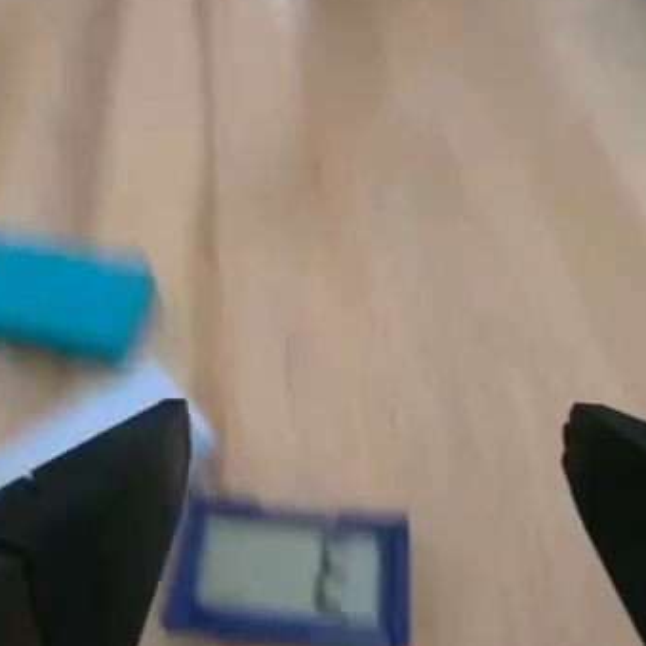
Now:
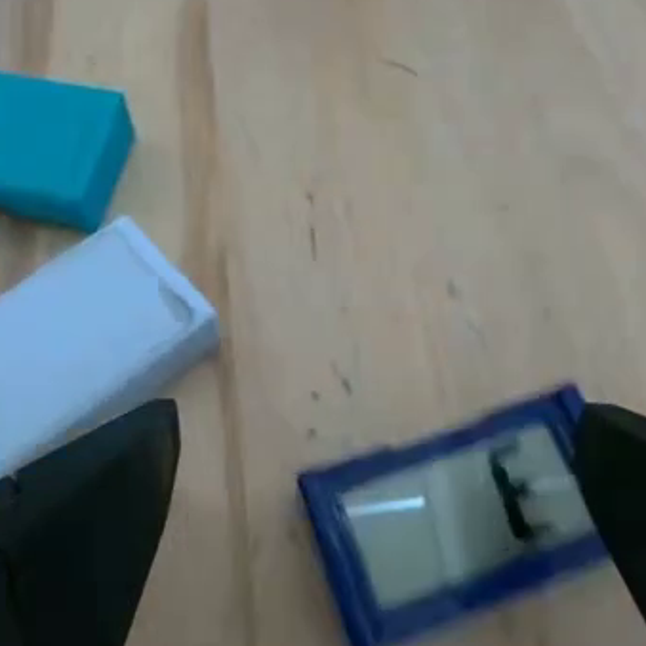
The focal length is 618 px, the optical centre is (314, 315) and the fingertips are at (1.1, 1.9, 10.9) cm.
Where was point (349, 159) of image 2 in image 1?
[318, 314]
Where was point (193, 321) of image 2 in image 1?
[196, 438]
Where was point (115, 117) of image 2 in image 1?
[146, 284]
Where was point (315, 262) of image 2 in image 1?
[289, 393]
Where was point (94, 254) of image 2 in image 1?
[127, 388]
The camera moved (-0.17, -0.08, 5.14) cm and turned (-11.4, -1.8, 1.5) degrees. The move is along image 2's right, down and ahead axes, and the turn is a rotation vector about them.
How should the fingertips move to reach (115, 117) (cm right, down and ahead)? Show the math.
Match in image 1: (146, 284)
Lens distortion: small
Without the rotation = (146, 284) rotated by (11.4, 1.8, -1.5) degrees = (160, 163)
Disparity in y = 163 - 117 = 46 px
Pixels from centre = 163 - 315 = -152 px
Depth = (focal length * move down - pixels from centre * move ahead) / disparity = (618 * (-0.08) - (-152) * 5.14) / 46 = (-49.44 - (-781.28)) / 46 = 731.84 / 46 = 15.9 cm
Right of the camera = (x - centre x) * depth / focal length = (115 - 314) * 15.9 / 618 = -5.1 cm
Down from the camera = (y - centre y) * depth / focal length = (117 - 315) * 15.9 / 618 = -5.1 cm
Offset = (right, down, depth) - fingertips = (-5.1, -5.1, 15.9) - (1.1, 1.9, 10.9) = (-6.2, -7.0, 5.0) cm
Would closing now pinch that exact spot? no
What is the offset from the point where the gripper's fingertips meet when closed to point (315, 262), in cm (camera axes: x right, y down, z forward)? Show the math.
Match in image 1: (289, 393)
Lens distortion: small, but the shift is too small to rely on once the turn is undone
Estimated depth ≈ 15.2 cm
Right of the camera = (x - centre x) * depth / focal length = (315 - 314) * 15.2 / 618 = 0.0 cm
Down from the camera = (y - centre y) * depth / focal length = (262 - 315) * 15.2 / 618 = -1.3 cm
Offset = (right, down, depth) - fingertips = (0.0, -1.3, 15.2) - (1.1, 1.9, 10.9) = (-1.1, -3.2, 4.3) cm
Would closing now pinch that exact spot? no
